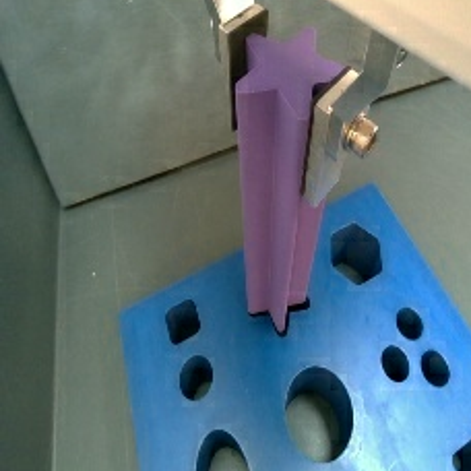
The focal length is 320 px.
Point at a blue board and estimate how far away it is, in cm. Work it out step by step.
Position in the image: (407, 385)
Edge pixels: (122, 329), (467, 329)
Size in the image = 467 − 122 = 345 px
Real size ≈ 24.6 cm
Depth = focal length × real size / size in the image = 320 × 24.6 / 345 = 22.8 cm
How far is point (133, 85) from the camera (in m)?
0.343
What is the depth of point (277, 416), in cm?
20.4
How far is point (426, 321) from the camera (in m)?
0.231
